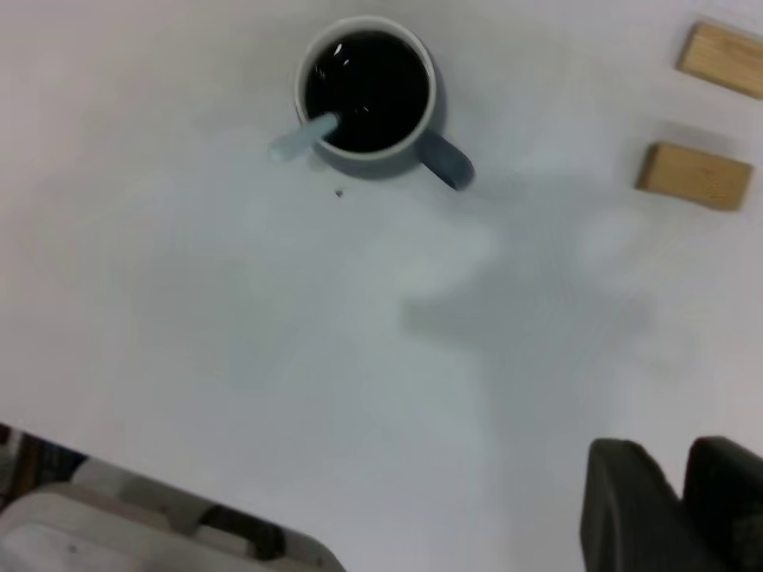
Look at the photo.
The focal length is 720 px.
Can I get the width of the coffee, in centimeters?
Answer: 7.0
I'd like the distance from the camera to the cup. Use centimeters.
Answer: 40.9
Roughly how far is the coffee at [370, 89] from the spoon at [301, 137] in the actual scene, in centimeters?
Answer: 5.5
